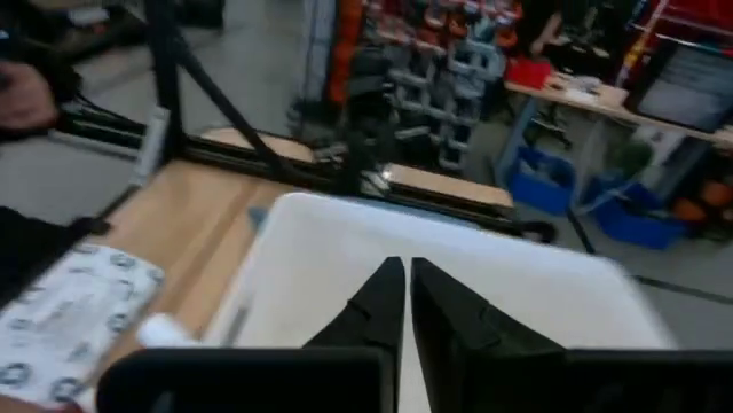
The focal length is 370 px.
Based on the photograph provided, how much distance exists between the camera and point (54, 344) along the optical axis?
383 mm

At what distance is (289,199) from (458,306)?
1.018 feet

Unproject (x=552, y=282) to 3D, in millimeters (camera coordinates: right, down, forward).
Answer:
(184, 75, 367)

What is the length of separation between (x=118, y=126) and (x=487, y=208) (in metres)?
0.84

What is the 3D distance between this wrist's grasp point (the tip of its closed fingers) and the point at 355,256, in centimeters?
26.5

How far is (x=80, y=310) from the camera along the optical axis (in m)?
0.42

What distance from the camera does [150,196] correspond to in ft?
2.17

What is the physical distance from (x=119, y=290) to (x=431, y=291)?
501 millimetres

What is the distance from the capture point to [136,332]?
45.5 cm

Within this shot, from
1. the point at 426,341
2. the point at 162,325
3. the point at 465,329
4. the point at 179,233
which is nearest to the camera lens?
the point at 465,329

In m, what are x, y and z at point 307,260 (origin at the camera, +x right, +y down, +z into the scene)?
(-0.061, 0.053, 0.369)

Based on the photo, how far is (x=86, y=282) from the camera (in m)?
0.44

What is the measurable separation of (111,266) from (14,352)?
0.13 meters

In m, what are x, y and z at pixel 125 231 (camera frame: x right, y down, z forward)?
(-0.391, 0.037, 0.588)

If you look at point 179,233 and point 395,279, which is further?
point 179,233

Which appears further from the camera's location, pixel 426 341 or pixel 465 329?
pixel 426 341

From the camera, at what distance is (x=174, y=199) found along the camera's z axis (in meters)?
0.67

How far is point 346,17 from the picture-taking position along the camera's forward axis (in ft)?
7.64

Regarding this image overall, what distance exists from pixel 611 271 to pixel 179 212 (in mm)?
642

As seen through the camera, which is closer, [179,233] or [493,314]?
[493,314]

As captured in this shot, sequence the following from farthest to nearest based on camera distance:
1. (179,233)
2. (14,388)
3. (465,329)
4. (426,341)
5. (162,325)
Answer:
1. (179,233)
2. (162,325)
3. (14,388)
4. (426,341)
5. (465,329)

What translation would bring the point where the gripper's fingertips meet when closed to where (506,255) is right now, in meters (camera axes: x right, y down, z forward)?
(0.127, 0.029, 0.256)

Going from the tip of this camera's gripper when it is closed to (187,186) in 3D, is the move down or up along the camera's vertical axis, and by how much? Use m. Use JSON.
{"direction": "up", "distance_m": 0.060}

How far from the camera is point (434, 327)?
0.245ft

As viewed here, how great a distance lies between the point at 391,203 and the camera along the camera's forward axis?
30.53 inches

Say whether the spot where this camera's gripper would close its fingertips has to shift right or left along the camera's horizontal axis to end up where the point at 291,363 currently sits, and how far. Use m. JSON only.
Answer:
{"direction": "left", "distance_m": 0.018}

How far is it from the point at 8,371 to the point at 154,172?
1.406ft
